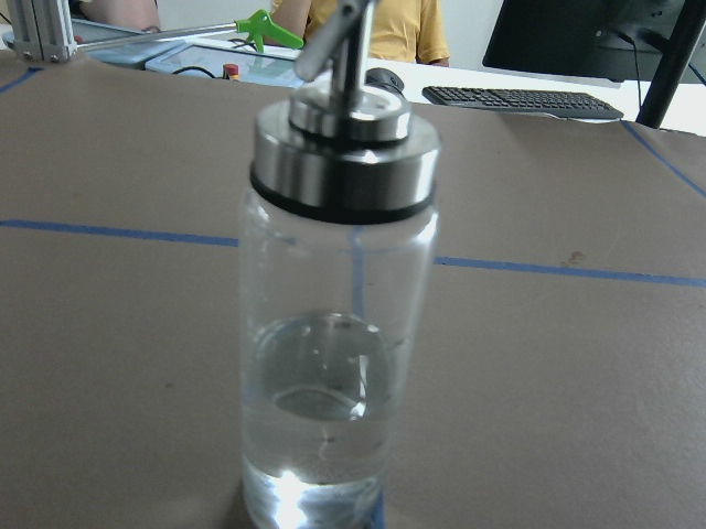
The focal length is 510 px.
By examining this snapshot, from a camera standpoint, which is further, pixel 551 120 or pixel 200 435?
pixel 551 120

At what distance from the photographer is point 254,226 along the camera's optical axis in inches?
5.51

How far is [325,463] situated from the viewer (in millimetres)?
177

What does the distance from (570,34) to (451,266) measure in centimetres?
60.3

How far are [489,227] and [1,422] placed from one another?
0.37 meters

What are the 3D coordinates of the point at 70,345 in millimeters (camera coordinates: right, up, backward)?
(-155, -45, -278)

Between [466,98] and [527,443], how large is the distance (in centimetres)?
92.6

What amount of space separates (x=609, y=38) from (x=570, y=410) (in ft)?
2.44

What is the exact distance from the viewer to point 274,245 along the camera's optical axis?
138 millimetres

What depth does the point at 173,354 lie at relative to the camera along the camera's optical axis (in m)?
0.28

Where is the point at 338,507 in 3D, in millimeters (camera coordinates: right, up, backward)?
(-6, -93, -194)

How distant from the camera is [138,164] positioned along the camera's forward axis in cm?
46.4

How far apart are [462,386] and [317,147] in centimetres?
20.4

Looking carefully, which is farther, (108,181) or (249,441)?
(108,181)

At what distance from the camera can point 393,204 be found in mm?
133

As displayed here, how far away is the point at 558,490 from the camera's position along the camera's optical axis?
0.24 metres

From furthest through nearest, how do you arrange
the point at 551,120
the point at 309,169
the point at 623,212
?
the point at 551,120
the point at 623,212
the point at 309,169

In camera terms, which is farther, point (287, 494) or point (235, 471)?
point (235, 471)

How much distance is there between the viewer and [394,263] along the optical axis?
0.14 m

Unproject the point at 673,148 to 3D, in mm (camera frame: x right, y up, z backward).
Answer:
(436, 157, -696)

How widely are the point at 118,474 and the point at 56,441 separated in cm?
3.5

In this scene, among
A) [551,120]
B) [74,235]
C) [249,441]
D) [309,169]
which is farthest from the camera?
[551,120]

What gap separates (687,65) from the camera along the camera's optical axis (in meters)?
0.84
